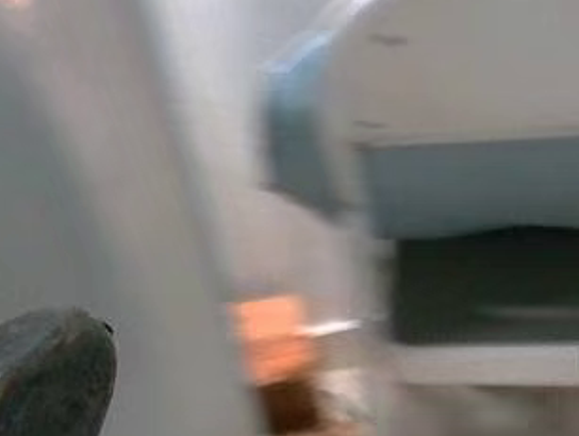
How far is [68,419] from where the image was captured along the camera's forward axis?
0.086m

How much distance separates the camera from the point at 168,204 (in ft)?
1.875

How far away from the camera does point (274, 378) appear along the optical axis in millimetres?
852

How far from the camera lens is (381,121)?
0.570 m

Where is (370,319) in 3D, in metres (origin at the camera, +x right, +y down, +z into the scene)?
(0.075, 0.096, 0.710)

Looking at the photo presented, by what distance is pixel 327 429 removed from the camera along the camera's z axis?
82.5 centimetres

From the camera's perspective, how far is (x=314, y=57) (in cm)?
55.3

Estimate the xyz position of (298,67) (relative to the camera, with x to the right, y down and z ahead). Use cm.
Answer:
(0.7, -10.8, 57.0)

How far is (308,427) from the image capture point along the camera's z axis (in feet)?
2.716

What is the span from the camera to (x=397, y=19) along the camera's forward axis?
0.485m

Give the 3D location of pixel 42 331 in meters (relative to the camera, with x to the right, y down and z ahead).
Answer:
(-0.028, 0.013, 0.086)

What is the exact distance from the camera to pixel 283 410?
0.831 m
